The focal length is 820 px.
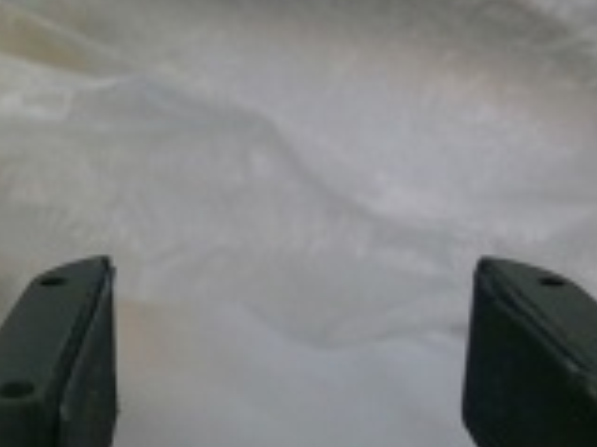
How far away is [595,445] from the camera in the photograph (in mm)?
75

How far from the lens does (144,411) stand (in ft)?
0.849

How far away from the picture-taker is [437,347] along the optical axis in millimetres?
283

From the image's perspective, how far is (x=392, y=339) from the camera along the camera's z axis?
0.940 ft

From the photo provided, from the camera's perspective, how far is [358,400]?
263 millimetres
